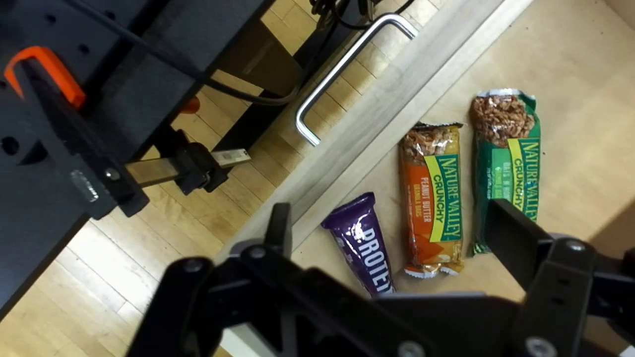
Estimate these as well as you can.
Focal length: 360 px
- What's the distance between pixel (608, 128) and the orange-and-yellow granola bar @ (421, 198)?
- ~155 mm.
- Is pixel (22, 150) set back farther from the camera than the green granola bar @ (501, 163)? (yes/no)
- No.
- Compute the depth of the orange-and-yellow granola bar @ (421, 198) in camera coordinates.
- ~281 mm.
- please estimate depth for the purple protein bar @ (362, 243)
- ~287 mm.
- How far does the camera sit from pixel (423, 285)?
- ~311 mm.
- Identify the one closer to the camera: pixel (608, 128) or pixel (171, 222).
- Pixel (608, 128).
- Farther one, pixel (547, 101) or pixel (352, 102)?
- Pixel (352, 102).
